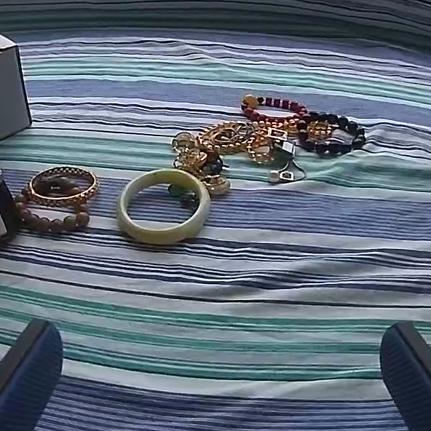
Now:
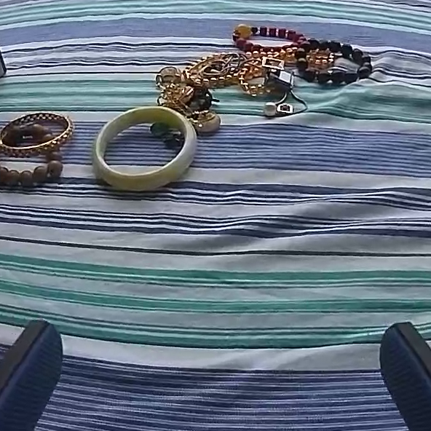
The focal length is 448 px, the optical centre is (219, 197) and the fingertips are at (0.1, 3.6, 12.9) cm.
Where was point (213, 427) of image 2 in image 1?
out of view
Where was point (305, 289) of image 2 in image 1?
[301, 333]
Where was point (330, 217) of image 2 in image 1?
[323, 273]
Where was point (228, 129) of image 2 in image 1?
[237, 193]
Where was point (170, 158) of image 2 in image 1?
[186, 217]
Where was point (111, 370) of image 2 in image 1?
[135, 395]
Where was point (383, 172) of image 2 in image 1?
[371, 235]
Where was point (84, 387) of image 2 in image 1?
[112, 409]
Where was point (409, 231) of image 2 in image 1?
[391, 286]
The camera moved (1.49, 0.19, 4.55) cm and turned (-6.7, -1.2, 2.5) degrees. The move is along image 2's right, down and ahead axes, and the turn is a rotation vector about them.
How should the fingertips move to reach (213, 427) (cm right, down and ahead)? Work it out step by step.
Same point in image 1: out of view, so can't triangulate
Estimated depth ≈ 19.0 cm
Right of the camera ≈ -0.2 cm
Down from the camera ≈ 10.8 cm
Offset = (right, down, depth) - fingertips = (-0.2, 10.8, 19.0) - (0.1, 3.6, 12.9) = (-0.3, 7.2, 6.1) cm
Between the fingers? no
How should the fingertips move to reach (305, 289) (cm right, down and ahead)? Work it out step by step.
Same point in image 1: (301, 333)
Lens distortion: too large to triangulate
Estimated depth ≈ 24.3 cm
Right of the camera ≈ 4.8 cm
Down from the camera ≈ 5.1 cm
Offset = (right, down, depth) - fingertips = (4.8, 5.1, 24.3) - (0.1, 3.6, 12.9) = (4.7, 1.5, 11.4) cm
Between the fingers? no
